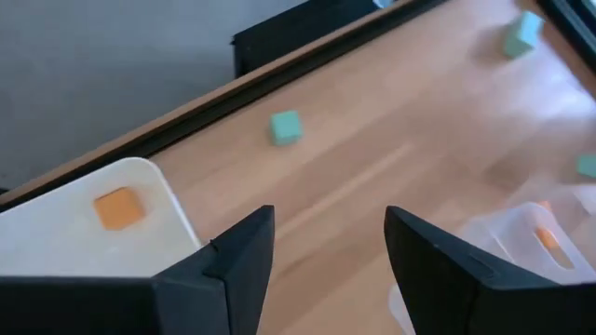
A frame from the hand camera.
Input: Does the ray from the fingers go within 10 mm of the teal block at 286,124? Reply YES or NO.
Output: NO
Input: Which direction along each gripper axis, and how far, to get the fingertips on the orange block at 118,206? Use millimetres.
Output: You'd move 186 mm to the left, 74 mm down and 162 mm forward.
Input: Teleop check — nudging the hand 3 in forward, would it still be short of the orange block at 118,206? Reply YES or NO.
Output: YES
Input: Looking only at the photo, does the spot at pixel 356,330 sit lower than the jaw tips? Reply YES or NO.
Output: YES.
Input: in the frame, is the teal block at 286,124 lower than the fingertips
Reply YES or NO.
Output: NO.
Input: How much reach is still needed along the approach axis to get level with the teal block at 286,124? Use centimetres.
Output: Roughly 25.0 cm.
